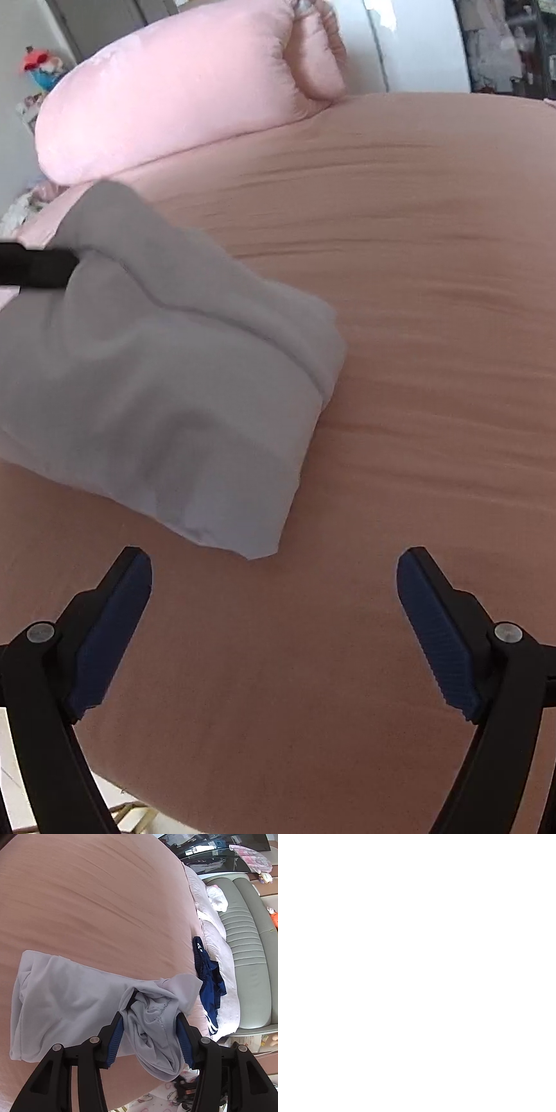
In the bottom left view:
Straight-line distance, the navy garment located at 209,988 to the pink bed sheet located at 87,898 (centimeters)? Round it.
45
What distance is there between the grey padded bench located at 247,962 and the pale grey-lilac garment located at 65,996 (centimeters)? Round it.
99
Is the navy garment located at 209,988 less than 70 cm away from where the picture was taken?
yes
